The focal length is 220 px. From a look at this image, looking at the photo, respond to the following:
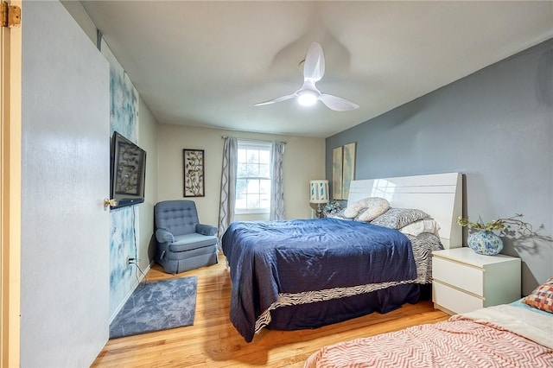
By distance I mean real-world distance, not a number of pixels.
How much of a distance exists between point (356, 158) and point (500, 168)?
2225 mm

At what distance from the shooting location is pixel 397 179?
328 centimetres

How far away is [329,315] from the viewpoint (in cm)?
207

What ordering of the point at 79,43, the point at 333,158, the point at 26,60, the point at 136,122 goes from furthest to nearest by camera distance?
the point at 333,158 > the point at 136,122 > the point at 79,43 > the point at 26,60

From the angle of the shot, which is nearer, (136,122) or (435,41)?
(435,41)

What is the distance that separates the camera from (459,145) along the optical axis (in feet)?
8.34

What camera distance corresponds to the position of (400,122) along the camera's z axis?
10.9 feet

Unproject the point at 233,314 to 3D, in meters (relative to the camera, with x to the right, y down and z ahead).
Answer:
(-0.35, 1.05, 1.78)

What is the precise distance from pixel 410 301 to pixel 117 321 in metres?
2.94

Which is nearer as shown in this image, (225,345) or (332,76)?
(225,345)

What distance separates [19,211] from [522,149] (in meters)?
3.46

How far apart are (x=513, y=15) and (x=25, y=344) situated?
3.39 m

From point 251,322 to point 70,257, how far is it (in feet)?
4.14

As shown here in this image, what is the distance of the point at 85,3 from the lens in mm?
1489

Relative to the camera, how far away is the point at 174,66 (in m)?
2.24

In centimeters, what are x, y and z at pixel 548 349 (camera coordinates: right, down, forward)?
(124, 75, 101)

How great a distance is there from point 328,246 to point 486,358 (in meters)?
1.22

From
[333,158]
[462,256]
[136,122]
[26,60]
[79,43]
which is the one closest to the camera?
[26,60]

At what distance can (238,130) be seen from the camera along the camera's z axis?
454cm

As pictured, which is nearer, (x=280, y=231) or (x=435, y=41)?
(x=435, y=41)

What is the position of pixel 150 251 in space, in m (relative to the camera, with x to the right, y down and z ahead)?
(-2.03, 1.09, 3.57)

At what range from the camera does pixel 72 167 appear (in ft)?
4.06

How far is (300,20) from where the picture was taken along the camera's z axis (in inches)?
63.9
